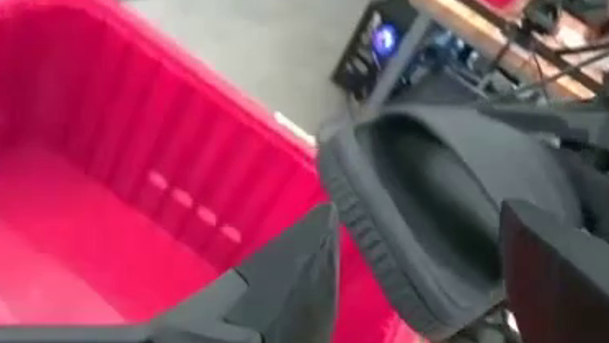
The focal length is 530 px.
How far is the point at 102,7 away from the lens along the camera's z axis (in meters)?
0.500

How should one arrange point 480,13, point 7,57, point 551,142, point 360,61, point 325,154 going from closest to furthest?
1. point 325,154
2. point 551,142
3. point 7,57
4. point 480,13
5. point 360,61

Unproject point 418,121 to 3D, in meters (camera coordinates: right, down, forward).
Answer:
(0.049, -0.021, 0.221)

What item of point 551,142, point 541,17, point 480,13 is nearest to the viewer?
point 551,142

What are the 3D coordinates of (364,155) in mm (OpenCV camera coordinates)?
(24, -6, 201)

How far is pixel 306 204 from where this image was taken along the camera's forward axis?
1.708ft

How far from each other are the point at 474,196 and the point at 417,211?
3.5 cm

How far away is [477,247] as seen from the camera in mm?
196

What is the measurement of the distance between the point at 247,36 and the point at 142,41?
2.499 meters

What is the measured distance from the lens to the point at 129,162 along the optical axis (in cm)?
58.5

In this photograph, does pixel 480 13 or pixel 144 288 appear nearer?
pixel 144 288

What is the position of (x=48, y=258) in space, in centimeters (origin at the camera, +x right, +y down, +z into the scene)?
(-24.1, 8.2, 54.5)

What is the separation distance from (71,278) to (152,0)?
2.490m

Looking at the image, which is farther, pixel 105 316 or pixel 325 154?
pixel 105 316

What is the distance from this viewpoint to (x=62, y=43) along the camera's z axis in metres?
0.520

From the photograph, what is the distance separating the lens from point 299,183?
0.510 m

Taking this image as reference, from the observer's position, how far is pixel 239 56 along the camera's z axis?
275.2 centimetres

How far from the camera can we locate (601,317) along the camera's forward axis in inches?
2.53

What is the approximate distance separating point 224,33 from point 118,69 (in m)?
2.419

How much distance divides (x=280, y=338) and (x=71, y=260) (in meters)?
0.540

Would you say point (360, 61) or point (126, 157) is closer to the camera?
point (126, 157)

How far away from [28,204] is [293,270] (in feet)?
1.855

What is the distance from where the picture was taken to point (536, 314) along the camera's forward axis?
0.085m
